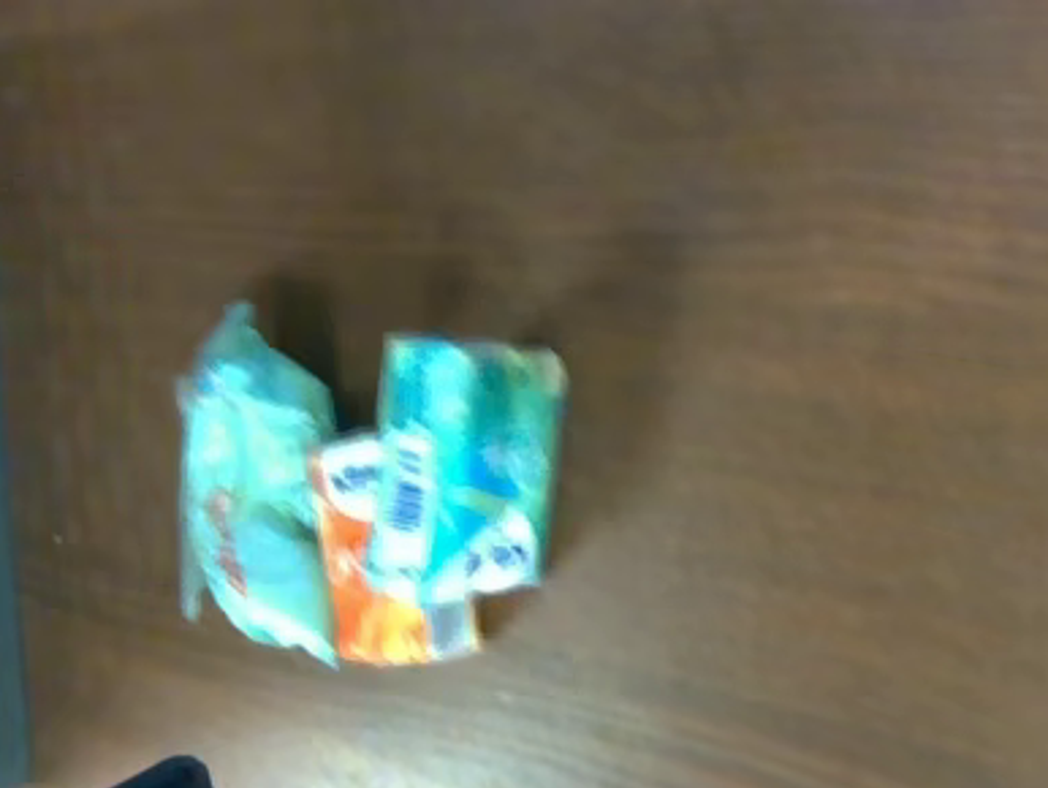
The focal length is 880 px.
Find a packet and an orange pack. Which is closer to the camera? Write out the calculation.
Packet: at (471, 406), depth ≈ 24.0 cm
Orange pack: at (392, 634), depth ≈ 28.7 cm
Compare the depths: 24.0 < 28.7
Closer to the camera: packet
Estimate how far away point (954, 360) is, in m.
0.222
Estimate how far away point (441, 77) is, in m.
0.293
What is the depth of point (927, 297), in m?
0.224
